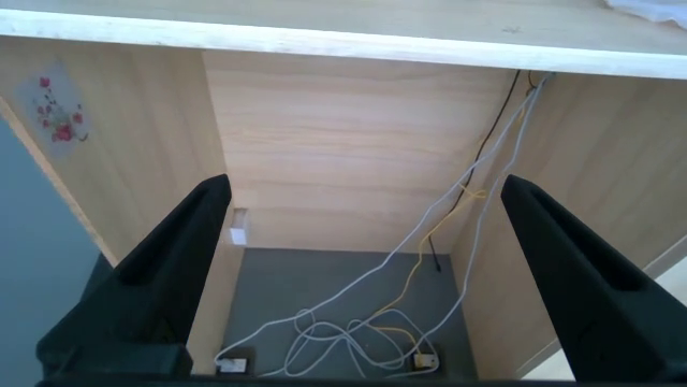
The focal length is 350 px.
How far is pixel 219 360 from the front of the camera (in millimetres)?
1014

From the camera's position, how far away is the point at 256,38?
26.3 cm

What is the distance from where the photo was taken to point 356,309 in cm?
113.7

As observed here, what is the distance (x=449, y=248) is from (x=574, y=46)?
104.4cm

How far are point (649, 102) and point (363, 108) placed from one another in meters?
0.53

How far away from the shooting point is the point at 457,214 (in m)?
1.13

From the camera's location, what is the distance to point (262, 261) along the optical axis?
1219 mm

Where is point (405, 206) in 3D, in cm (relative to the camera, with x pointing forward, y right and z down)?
(111.8, 18.6, 1.2)

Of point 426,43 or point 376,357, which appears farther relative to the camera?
point 376,357

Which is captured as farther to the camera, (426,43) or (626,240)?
(626,240)

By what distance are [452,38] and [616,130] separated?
50.0 centimetres

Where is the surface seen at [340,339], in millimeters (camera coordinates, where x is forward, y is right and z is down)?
(1078, -11, 400)

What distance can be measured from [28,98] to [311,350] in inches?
35.46

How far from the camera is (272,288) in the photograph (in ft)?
3.81

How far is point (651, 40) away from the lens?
29.1cm

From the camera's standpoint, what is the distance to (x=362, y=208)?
1116 mm

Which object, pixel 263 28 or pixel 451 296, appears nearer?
pixel 263 28

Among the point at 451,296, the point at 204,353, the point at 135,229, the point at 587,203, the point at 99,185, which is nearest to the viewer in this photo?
the point at 99,185

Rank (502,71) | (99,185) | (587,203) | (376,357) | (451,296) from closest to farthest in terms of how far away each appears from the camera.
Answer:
(99,185) → (587,203) → (502,71) → (376,357) → (451,296)

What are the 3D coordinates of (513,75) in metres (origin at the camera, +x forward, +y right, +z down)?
(0.815, 0.378, -0.285)

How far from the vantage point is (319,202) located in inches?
43.21

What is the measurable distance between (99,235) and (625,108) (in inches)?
31.72
